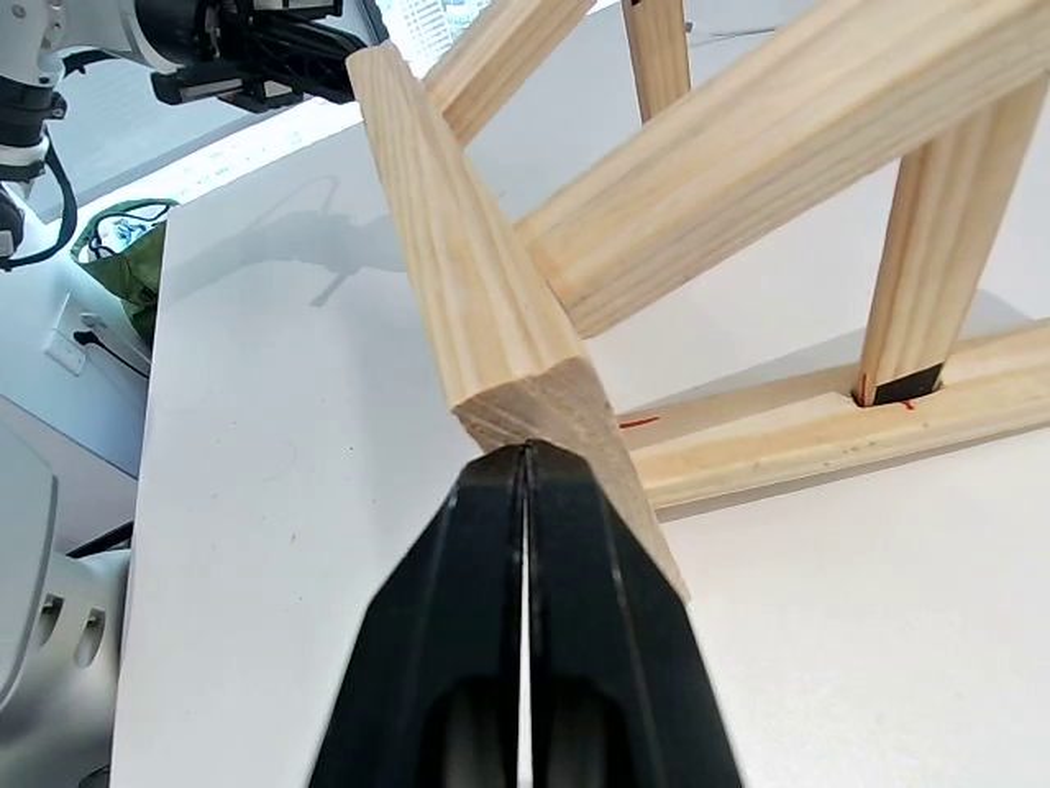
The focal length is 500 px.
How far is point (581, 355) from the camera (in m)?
0.09
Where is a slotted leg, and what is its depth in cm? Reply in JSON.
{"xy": [957, 181], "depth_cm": 12.2}
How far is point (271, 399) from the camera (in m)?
0.33
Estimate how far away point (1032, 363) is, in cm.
17.8
